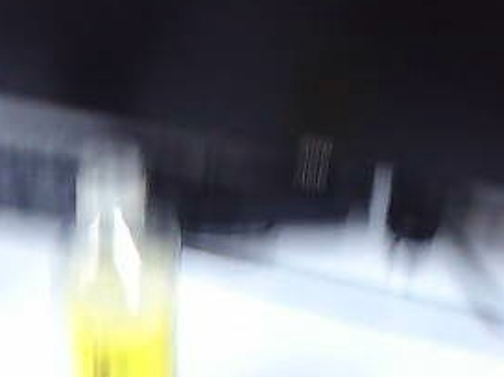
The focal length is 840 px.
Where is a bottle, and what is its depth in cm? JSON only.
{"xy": [122, 272], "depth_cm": 40.6}
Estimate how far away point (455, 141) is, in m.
0.549
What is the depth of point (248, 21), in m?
0.559
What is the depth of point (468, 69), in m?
0.525
